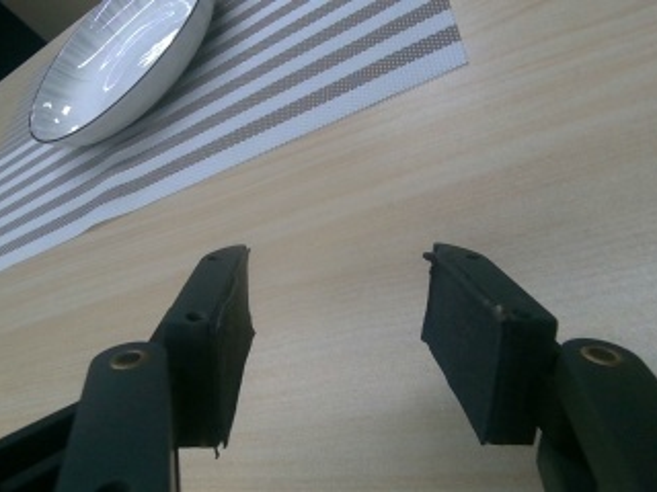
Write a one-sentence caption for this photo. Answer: An open black gripper hovers over a light wooden surface near a dish on a striped mat.
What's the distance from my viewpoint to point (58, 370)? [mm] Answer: 224 mm
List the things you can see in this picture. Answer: Bowl, striped placemat, wooden surface, gripper jaws
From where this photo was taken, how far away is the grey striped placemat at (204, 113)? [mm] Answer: 267 mm
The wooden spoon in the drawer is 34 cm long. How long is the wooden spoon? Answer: 34 cm
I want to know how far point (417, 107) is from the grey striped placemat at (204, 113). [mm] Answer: 139 mm
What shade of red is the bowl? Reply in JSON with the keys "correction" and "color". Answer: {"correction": "The bowl is not red.", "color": "white with a dark rim"}
